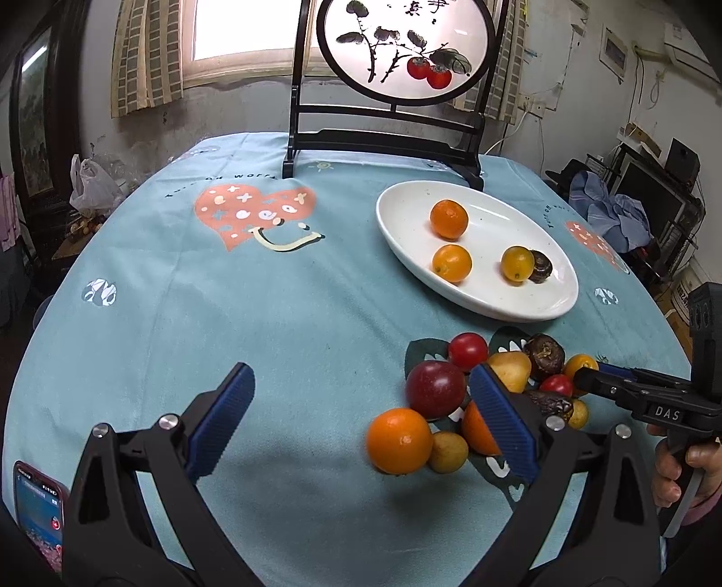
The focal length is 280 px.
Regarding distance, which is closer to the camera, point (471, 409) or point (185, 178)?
point (471, 409)

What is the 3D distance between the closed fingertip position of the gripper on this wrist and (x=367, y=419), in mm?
58

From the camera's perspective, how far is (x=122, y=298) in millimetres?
185

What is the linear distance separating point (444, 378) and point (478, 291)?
0.128 m

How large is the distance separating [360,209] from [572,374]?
0.959 feet

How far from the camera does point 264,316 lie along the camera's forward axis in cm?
20.5

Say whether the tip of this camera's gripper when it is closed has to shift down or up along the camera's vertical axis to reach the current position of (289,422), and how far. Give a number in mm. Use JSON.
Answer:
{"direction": "down", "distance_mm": 49}

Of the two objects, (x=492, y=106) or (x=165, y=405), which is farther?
(x=492, y=106)

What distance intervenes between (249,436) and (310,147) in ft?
1.476

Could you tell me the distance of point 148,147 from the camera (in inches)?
32.60

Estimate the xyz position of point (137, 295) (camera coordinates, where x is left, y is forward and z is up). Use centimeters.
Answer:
(20.3, 19.1, -0.8)

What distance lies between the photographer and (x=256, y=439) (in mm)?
139

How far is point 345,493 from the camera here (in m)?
0.125

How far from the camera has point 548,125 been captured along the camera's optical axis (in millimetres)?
957

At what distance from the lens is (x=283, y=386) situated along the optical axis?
16.8 centimetres

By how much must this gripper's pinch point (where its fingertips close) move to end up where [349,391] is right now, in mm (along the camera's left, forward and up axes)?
(7, 43, -34)

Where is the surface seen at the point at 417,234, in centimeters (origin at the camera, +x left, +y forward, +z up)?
(-6.4, 30.7, 5.9)

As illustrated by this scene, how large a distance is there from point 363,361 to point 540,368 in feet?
0.479

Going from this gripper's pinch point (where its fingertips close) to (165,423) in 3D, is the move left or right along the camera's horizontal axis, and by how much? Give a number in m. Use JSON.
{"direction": "left", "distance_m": 0.059}

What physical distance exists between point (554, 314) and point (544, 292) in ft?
0.258

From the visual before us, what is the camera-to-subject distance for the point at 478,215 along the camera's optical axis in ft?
1.217

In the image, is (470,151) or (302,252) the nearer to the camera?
(302,252)

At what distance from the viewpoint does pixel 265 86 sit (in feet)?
2.624

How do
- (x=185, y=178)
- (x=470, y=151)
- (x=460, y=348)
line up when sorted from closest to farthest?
(x=460, y=348) < (x=185, y=178) < (x=470, y=151)

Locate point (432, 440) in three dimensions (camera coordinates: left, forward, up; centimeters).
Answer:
(-4.1, 13.6, -8.7)

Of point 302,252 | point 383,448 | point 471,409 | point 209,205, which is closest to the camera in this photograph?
point 383,448

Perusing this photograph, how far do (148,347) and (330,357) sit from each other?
14.4cm
